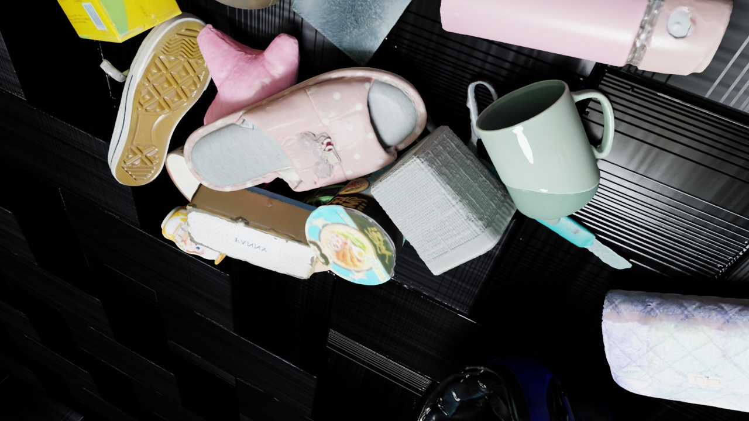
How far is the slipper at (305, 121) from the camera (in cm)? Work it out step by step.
Edge pixels: (199, 182), (415, 88)
Real size parallel to the image plane ≈ 24.7 cm
Size in the image = √((415 - 199)² + (182 - 88)²) = 236 px
Focal length ≈ 540 px
Depth = focal length × real size / size in the image = 540 × 24.7 / 236 = 56.5 cm
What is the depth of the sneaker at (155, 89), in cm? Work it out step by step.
Edge pixels: (190, 14), (122, 183)
Real size parallel to the image plane ≈ 22.5 cm
Size in the image = √((190 - 122)² + (183 - 14)²) = 182 px
Depth = focal length × real size / size in the image = 540 × 22.5 / 182 = 66.8 cm
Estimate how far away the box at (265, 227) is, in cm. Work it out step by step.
Edge pixels: (186, 222), (326, 268)
Real size parallel to the image plane ≈ 18.5 cm
Size in the image = √((326 - 186)² + (268 - 222)²) = 147 px
Depth = focal length × real size / size in the image = 540 × 18.5 / 147 = 68.0 cm
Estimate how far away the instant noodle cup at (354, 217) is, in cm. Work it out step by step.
Edge pixels: (375, 171), (374, 285)
Real size parallel to the image plane ≈ 13.0 cm
Size in the image = √((375 - 374)² + (285 - 171)²) = 114 px
Depth = focal length × real size / size in the image = 540 × 13.0 / 114 = 61.6 cm
